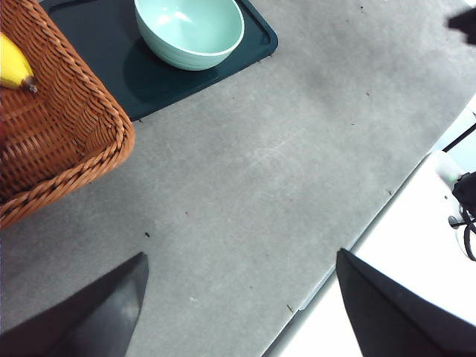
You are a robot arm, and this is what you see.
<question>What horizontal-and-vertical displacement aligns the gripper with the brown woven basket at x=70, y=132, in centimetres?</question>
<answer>Needs 16.0 centimetres to the left and 0.2 centimetres up to point at the brown woven basket.</answer>
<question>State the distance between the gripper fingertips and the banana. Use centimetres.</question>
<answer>I estimate 27.4 centimetres.</answer>
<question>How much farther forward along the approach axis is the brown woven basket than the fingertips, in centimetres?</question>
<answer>20.3 centimetres forward.</answer>
